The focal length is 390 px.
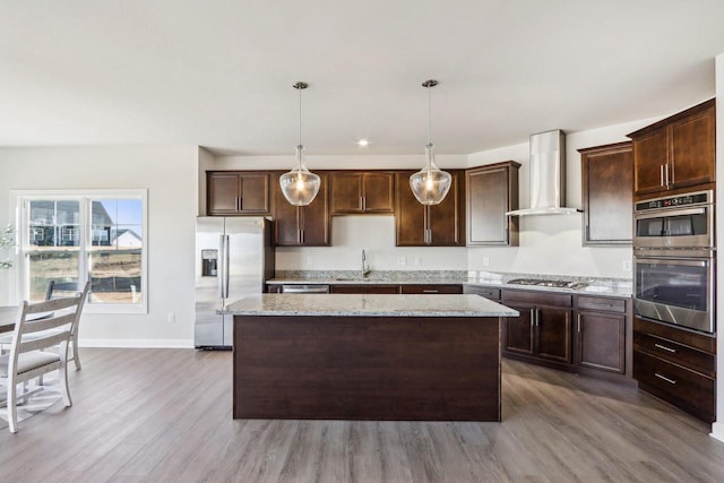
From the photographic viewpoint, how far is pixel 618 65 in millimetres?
2775

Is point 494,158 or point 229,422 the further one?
point 494,158

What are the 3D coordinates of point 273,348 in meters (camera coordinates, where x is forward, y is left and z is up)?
(2.85, 0.65, -0.79)

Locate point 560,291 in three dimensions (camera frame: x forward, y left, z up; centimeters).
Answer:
(390, -198, -50)

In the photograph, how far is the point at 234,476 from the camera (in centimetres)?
217

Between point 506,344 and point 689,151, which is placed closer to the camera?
point 689,151

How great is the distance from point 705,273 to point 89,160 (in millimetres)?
6353

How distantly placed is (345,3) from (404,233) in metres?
3.31

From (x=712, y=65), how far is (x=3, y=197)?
7378 mm

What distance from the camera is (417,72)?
288cm

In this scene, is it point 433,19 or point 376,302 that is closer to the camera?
point 433,19

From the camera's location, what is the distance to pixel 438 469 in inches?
87.7

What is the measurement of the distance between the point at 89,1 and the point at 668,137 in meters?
3.97

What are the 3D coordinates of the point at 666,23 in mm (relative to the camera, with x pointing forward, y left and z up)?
(2258, -1764, 1264)

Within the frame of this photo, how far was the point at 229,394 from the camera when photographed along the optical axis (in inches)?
133

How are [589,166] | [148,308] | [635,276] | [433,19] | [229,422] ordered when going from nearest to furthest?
[433,19]
[229,422]
[635,276]
[589,166]
[148,308]

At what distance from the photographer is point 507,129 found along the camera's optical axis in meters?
4.27

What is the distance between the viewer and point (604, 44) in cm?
249

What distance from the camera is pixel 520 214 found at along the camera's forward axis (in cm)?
439

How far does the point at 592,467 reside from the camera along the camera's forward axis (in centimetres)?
225

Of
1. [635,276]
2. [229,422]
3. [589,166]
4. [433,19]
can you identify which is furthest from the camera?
[589,166]

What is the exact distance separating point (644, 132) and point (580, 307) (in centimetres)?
165

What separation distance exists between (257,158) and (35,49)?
2.96 meters
